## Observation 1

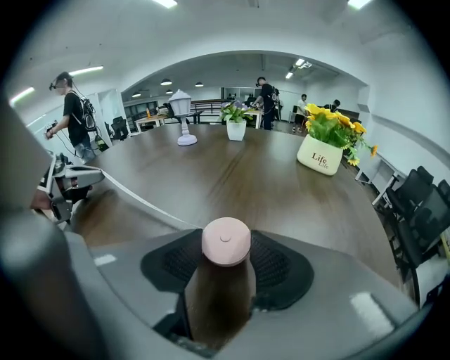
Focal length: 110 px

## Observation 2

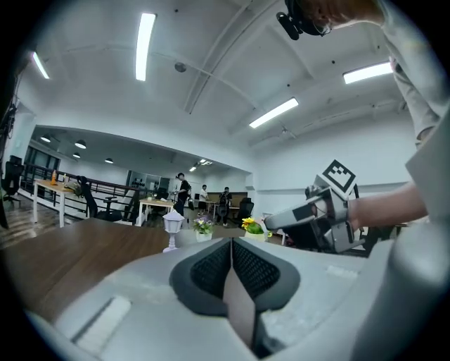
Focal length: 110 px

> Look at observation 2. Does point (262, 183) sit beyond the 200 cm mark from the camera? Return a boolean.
True
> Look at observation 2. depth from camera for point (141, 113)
I'd estimate 197.2 cm.
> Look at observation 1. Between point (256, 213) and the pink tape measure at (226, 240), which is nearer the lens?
The nearer one is the pink tape measure at (226, 240).
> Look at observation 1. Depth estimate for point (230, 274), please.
Point (230, 274) sits about 8.7 cm away.
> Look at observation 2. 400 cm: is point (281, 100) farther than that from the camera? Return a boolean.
False
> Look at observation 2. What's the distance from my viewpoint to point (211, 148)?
Looks like 299.0 cm.
